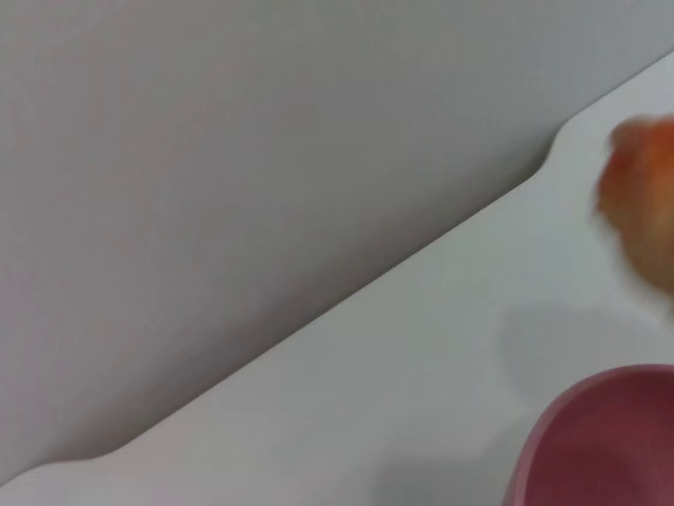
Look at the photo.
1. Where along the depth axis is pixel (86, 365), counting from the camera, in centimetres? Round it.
approximately 36 centimetres
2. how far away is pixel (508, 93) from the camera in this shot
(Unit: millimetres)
approximately 407 millimetres
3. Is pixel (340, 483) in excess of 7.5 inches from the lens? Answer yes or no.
yes
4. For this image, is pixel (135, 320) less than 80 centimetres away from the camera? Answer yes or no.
yes
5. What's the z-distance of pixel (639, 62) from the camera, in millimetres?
approximately 462 millimetres
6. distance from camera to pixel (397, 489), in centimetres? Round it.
approximately 32 centimetres
